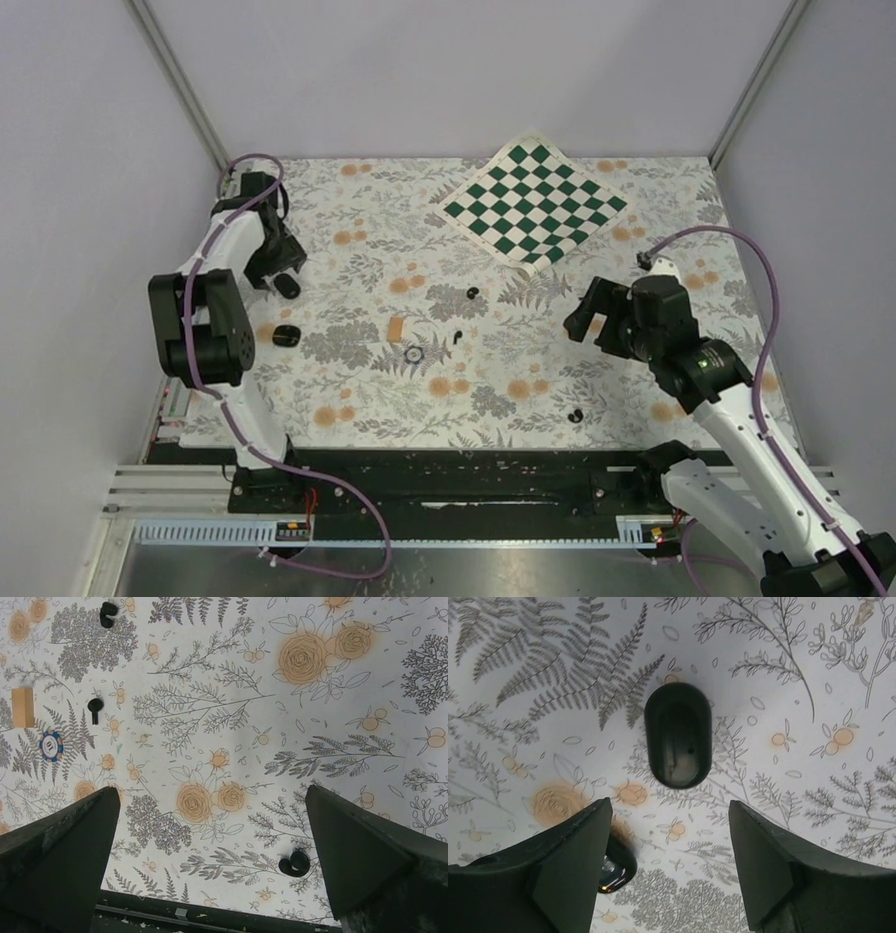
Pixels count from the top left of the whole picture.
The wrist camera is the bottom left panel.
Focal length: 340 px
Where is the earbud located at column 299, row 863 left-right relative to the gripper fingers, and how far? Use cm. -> right by 7.7
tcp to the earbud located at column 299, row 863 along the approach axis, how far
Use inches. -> 1.2
